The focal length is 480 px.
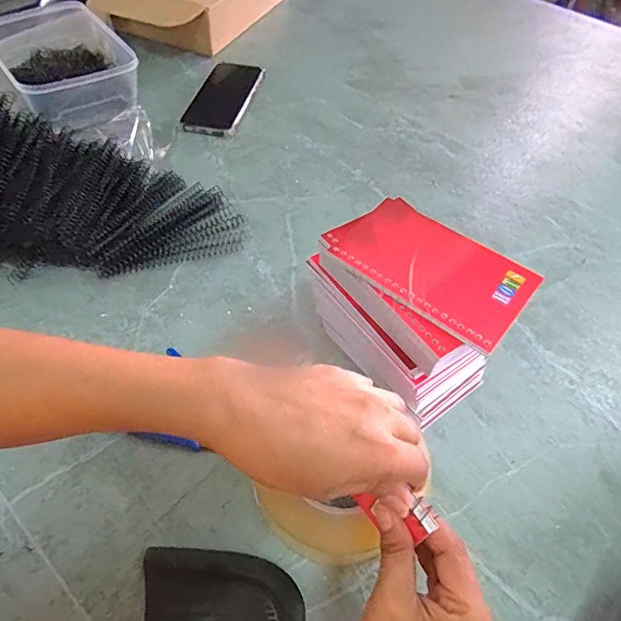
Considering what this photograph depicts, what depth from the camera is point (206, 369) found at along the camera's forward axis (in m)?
0.231

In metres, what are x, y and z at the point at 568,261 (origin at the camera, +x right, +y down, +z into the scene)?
(0.289, -0.055, 0.559)

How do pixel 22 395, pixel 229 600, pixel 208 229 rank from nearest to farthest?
pixel 22 395 < pixel 229 600 < pixel 208 229

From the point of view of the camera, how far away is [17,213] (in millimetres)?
483

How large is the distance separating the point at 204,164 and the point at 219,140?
57 mm

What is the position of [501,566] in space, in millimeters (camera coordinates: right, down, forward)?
(144, 194, 366)

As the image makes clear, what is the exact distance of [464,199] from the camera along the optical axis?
0.623 meters

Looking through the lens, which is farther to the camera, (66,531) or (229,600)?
(66,531)

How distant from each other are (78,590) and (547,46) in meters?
1.066

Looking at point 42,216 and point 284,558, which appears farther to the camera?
point 42,216

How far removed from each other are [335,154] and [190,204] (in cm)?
21.9

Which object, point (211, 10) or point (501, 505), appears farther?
point (211, 10)

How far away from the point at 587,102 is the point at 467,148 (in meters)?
0.267

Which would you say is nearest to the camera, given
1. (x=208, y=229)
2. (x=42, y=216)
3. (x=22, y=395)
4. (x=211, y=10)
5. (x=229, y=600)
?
(x=22, y=395)

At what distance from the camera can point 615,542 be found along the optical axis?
379 millimetres

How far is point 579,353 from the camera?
19.26 inches

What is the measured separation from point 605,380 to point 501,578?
0.220 meters

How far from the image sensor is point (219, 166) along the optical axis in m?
0.633

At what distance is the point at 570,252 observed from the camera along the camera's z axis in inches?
22.39

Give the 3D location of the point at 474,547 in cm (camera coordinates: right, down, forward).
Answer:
(12.6, 18.4, 37.3)

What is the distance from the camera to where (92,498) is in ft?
1.235

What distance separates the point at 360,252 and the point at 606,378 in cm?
29.3

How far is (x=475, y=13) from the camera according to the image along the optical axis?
3.015 feet
